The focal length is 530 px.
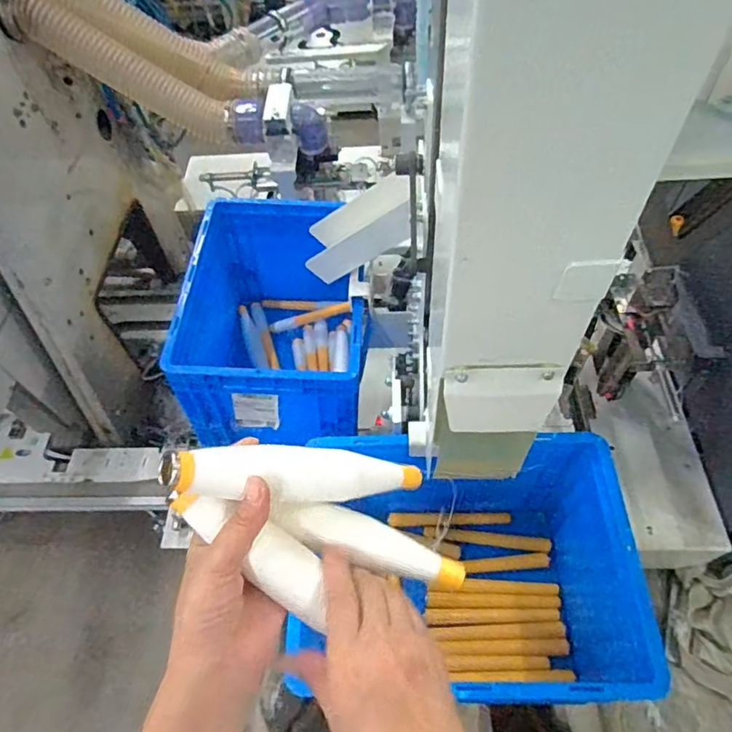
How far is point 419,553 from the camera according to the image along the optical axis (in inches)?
15.18

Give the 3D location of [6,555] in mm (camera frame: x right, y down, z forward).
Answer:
(-971, 513, 1425)

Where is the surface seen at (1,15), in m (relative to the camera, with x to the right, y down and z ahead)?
(-0.700, -0.674, 1.013)

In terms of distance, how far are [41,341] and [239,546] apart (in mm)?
1119

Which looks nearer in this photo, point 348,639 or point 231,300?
point 348,639

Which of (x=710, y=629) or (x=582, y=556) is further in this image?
(x=710, y=629)

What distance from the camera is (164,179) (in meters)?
1.753

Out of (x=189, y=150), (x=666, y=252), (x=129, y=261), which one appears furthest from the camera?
(x=189, y=150)

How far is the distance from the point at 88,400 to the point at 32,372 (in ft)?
0.567

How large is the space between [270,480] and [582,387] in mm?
1217

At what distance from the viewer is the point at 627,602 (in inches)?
23.71

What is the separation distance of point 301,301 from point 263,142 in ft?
1.172

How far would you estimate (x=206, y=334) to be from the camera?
100.3 centimetres

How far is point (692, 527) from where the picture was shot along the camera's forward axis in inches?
46.10

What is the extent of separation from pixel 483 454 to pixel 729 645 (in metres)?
0.946

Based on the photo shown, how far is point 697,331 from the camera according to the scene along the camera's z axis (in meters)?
1.230

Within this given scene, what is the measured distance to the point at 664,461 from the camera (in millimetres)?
1259

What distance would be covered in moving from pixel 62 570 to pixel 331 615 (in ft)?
4.703

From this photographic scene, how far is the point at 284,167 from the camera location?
3.861ft

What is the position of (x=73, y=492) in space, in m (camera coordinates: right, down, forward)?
(-0.742, 0.321, 1.339)

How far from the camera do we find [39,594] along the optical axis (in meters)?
1.404

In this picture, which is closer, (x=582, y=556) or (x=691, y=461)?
(x=582, y=556)

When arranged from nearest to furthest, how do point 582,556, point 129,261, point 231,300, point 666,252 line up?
point 582,556 → point 666,252 → point 231,300 → point 129,261
